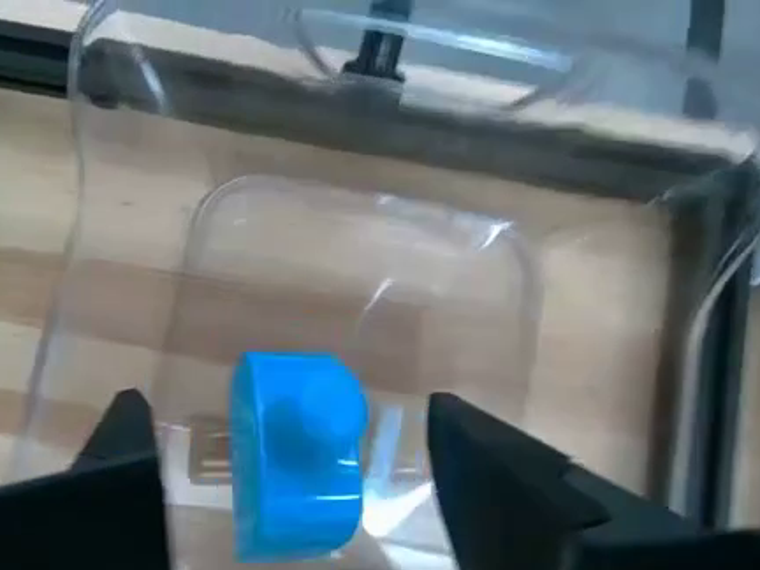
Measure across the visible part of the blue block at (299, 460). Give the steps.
True size ≈ 5.7 cm
Opposite edges: (299, 354), (299, 556)
Size in pixels = 556 - 354 = 202 px
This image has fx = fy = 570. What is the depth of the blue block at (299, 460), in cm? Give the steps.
Depth = focal length * true size / size in pixels = 570 * 5.7 / 202 = 16.1 cm
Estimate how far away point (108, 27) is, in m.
0.231
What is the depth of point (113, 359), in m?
0.228
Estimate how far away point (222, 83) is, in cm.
22.8
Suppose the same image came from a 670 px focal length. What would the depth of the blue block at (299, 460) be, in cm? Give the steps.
Depth = focal length * true size / size in pixels = 670 * 5.7 / 202 = 18.9 cm
